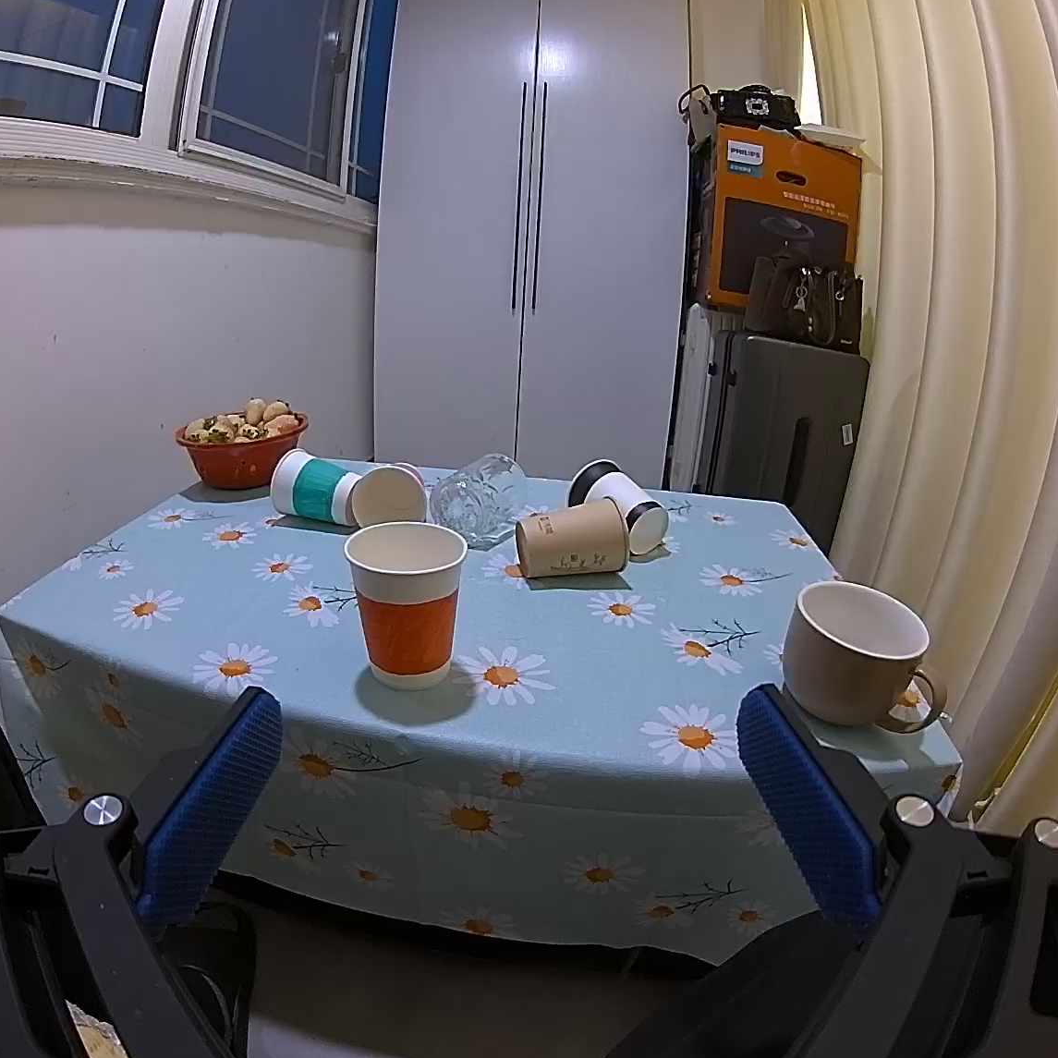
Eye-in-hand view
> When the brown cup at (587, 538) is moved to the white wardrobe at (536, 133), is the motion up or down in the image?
up
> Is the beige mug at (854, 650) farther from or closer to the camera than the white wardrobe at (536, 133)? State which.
closer
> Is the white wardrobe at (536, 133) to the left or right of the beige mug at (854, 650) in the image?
left
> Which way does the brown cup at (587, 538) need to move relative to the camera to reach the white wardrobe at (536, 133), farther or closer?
farther
